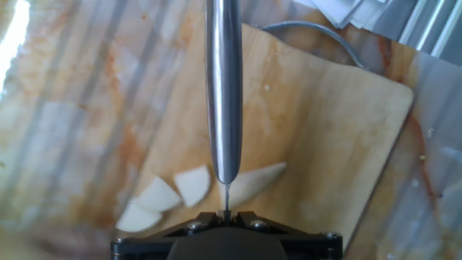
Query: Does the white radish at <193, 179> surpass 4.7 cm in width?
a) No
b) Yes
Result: a
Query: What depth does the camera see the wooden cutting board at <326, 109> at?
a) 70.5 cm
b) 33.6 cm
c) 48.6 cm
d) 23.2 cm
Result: b
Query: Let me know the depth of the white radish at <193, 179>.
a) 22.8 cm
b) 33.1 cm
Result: b
